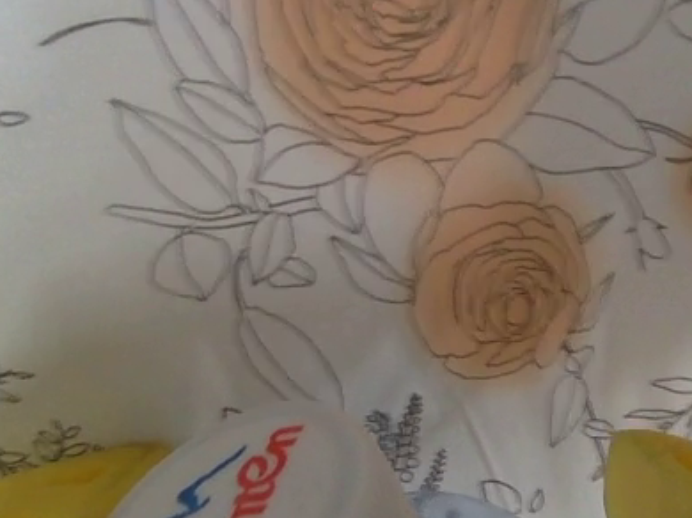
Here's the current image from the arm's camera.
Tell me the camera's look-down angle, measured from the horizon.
approx. 68 deg
